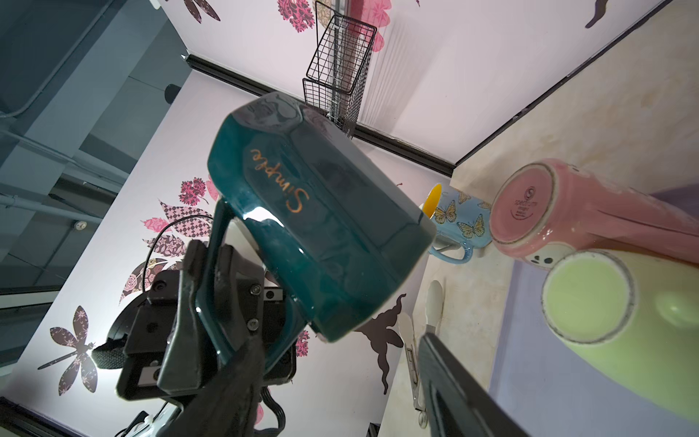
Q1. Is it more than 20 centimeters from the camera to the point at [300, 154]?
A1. no

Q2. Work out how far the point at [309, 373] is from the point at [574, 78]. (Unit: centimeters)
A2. approximately 84.7 centimeters

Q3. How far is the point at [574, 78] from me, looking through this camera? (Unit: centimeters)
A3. approximately 39.4 centimeters

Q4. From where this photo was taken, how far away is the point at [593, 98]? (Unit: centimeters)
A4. approximately 34.1 centimeters

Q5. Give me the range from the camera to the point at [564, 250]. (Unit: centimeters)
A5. approximately 19.1 centimeters

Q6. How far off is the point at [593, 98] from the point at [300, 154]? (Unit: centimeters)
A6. approximately 45.4 centimeters

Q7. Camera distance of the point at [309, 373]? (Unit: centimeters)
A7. approximately 70.4 centimeters

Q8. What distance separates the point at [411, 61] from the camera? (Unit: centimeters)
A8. approximately 55.7 centimeters

